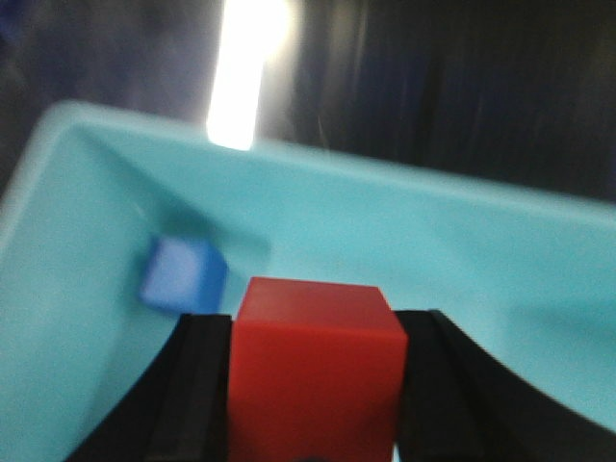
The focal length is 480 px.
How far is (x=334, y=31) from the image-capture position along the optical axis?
1.224 feet

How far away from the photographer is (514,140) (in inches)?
12.32

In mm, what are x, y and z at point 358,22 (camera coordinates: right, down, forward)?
(40, -151, 373)

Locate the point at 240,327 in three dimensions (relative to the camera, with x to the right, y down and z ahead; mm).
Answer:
(-13, 21, 90)

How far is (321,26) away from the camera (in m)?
0.377

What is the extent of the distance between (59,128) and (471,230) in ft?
0.646

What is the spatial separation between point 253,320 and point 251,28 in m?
0.341

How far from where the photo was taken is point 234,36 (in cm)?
38.3

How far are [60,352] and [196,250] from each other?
0.085 m

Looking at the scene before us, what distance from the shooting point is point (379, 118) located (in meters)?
0.335

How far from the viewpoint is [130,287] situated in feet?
0.943

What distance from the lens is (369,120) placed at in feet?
1.099

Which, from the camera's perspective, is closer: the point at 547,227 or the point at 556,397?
the point at 547,227

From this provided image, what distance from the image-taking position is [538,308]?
0.262 m

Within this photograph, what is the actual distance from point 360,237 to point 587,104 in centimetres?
19.0

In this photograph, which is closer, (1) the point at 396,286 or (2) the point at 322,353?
(2) the point at 322,353

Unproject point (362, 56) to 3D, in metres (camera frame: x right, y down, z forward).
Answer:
(0.042, -0.120, 0.360)

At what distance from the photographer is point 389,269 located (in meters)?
0.280

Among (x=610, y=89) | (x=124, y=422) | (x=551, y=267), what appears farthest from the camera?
(x=610, y=89)

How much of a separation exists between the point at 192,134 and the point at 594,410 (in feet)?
0.799

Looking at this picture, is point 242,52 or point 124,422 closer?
point 124,422

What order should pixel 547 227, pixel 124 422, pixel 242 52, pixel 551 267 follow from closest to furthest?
pixel 124 422 < pixel 547 227 < pixel 551 267 < pixel 242 52

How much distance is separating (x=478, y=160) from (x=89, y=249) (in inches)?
9.41
